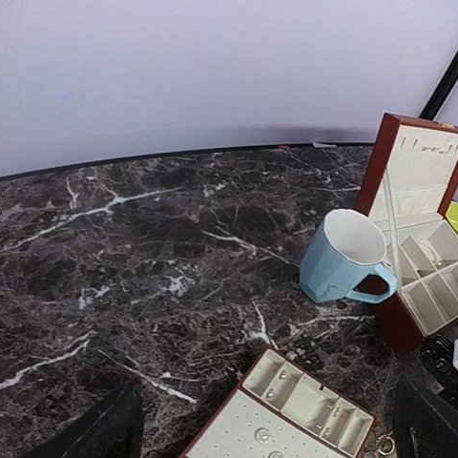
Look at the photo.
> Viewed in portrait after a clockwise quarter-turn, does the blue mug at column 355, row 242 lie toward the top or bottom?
Bottom
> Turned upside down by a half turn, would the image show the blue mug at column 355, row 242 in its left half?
Yes
